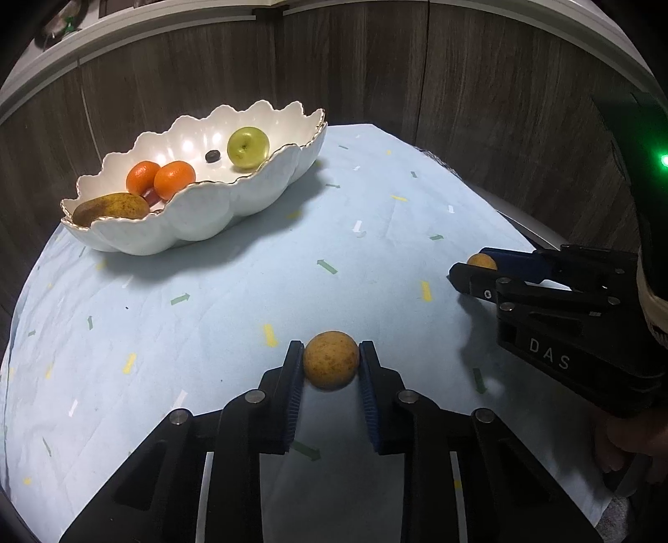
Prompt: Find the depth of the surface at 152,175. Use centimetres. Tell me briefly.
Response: 20.9 centimeters, roughly.

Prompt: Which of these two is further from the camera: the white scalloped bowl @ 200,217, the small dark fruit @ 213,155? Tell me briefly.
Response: It's the small dark fruit.

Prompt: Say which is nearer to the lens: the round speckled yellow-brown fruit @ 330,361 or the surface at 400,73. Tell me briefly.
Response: It's the round speckled yellow-brown fruit @ 330,361.

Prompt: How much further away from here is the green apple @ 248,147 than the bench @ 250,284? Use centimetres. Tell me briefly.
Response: Approximately 7.0 centimeters.

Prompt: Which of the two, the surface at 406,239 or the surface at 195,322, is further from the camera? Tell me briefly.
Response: The surface at 406,239 lies farther out.

